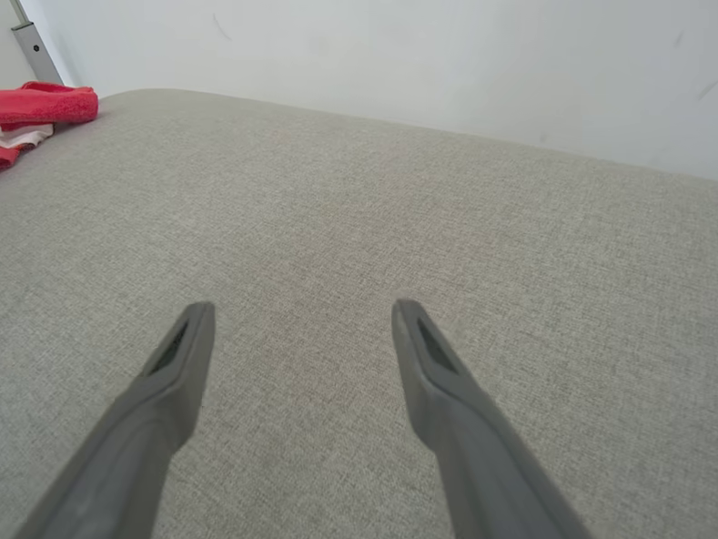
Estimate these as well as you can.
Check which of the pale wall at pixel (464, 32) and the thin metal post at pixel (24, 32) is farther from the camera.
the thin metal post
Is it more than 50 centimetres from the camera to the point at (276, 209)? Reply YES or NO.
NO
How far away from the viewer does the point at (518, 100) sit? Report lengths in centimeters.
46 centimetres
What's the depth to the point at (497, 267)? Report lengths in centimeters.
21 centimetres
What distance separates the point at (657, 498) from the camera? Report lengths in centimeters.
14 centimetres
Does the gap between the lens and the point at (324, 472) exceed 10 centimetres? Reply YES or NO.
YES
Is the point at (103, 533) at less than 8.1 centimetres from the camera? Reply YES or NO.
YES
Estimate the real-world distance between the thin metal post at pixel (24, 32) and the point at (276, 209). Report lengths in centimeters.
88 centimetres
